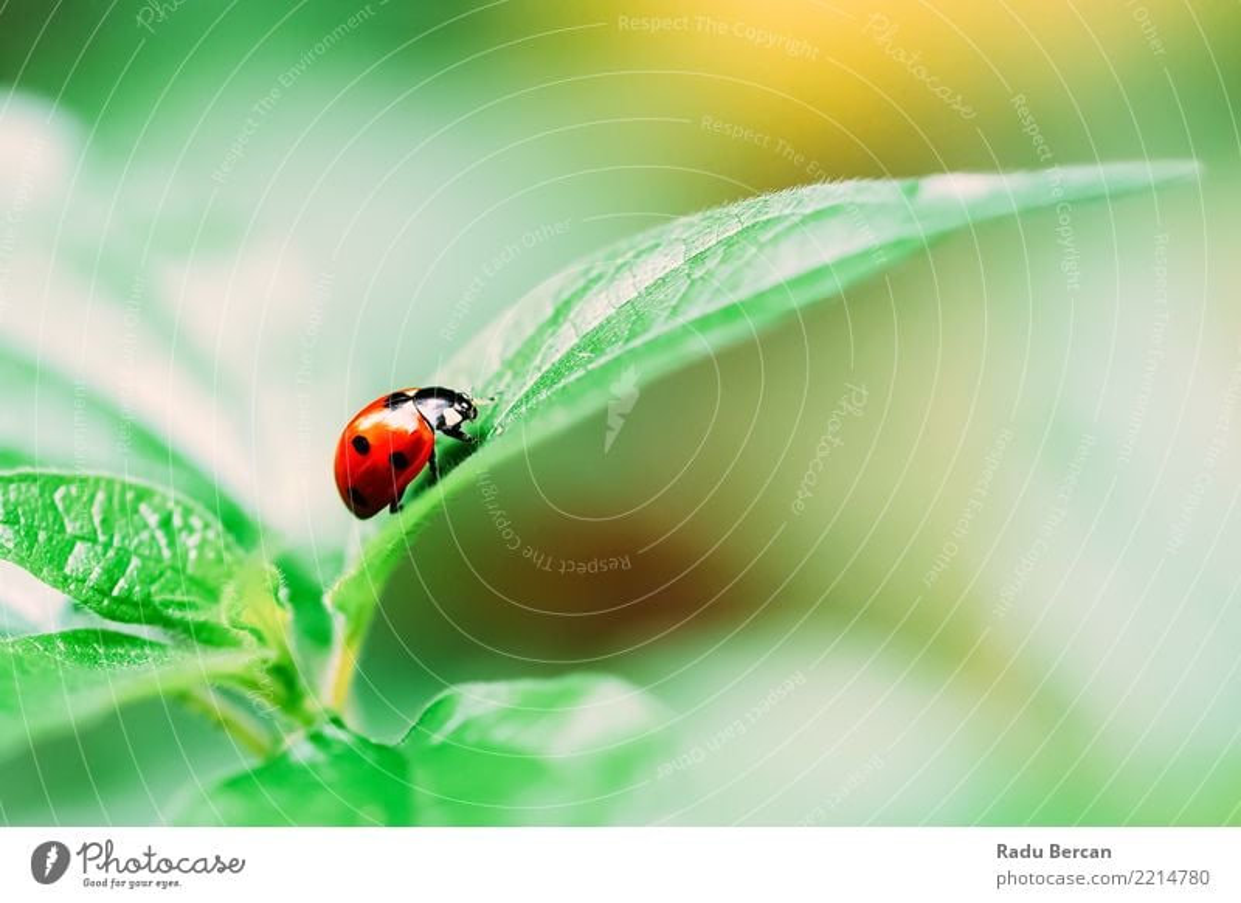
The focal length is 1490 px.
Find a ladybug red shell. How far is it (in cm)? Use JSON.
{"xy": [396, 446], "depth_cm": 6.1}
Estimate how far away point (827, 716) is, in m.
0.07
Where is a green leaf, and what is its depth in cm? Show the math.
Pixel: (701, 311)
Edges: (329, 596), (1179, 162)
Size in pixels = √((1179 − 329)² + (596 − 162)²) = 954 px
True size ≈ 3.7 cm
Distance = focal length × true size ÷ size in pixels = 1490 × 3.7 ÷ 954 = 5.8 cm
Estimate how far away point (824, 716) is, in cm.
6.8
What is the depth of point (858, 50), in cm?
7.0
